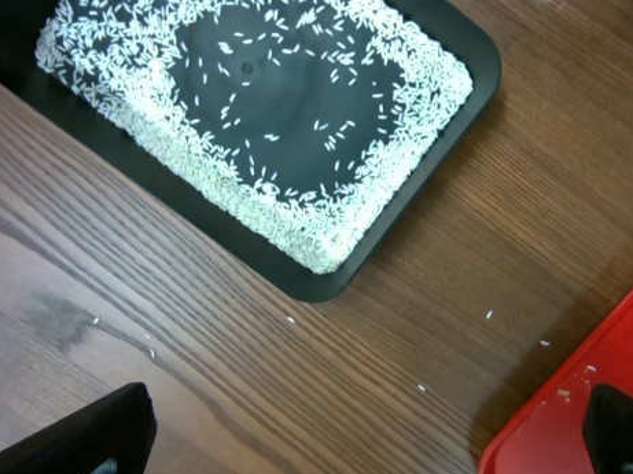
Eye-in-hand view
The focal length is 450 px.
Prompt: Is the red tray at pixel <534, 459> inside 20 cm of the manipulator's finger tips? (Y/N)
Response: N

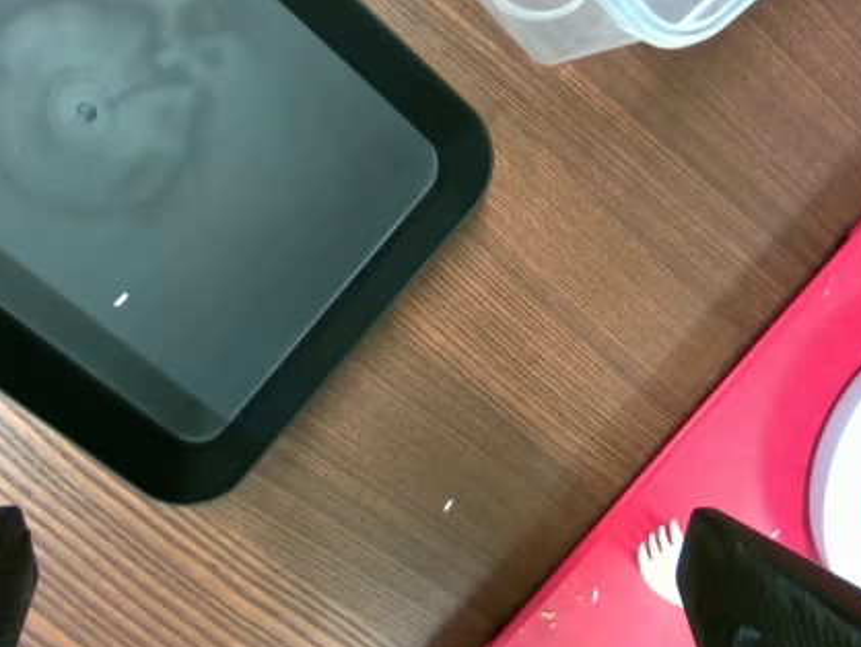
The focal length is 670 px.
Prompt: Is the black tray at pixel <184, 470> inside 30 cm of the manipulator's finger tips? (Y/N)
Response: Y

